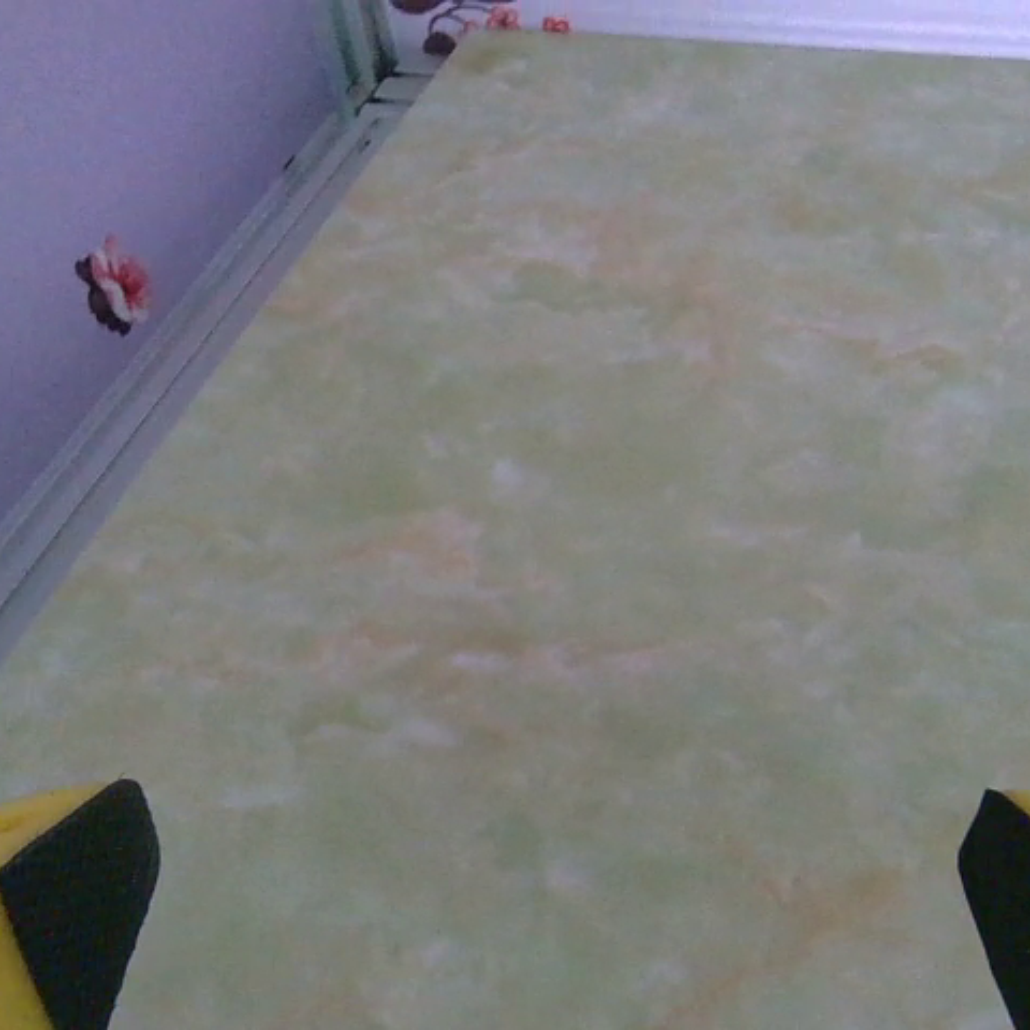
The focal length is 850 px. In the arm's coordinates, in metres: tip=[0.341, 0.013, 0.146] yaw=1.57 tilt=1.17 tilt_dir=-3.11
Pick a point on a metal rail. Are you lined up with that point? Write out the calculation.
Metal rail: at (144, 406)
Spot straight below the gripper: (597, 978)
Gap right in the image ≈ -0.185 m
Gap up in the image ≈ 0.211 m
Image right, in the arm's axes = (cos(yaw), sin(yaw)) = (cos(1.57), sin(1.57)) = (0.001, 1.000)
Image up, in the arm's axes = (-sin(yaw), cos(yaw)) = (-1.000, 0.001)
Move = gap right · image right + gap up · image up = -0.185 · (0.001, 1.000) + 0.211 · (-1.000, 0.001) = (-0.211, -0.185) m
Goal = tip + move = (0.341, 0.013) + (-0.211, -0.185) = (0.130, -0.172) m
Length of the move = √((-0.211)² + (-0.185)²) = 0.281 m
Lined up (within 0.02 m)? 0.281 ≥ 0.02, so no
